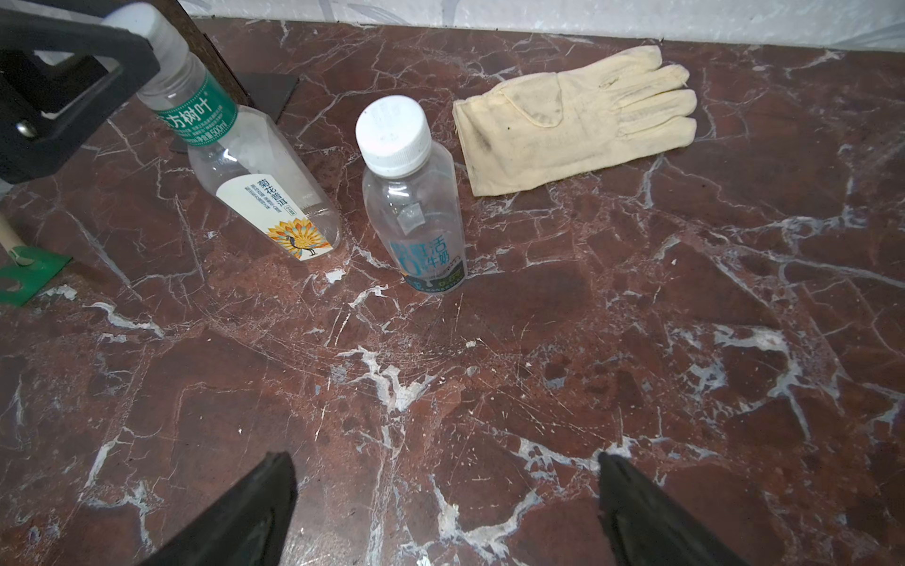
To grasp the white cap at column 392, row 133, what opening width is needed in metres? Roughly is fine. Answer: 0.04 meters.
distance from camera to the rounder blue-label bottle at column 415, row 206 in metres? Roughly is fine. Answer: 0.20 meters.
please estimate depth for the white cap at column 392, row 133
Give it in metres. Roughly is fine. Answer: 0.17 meters.
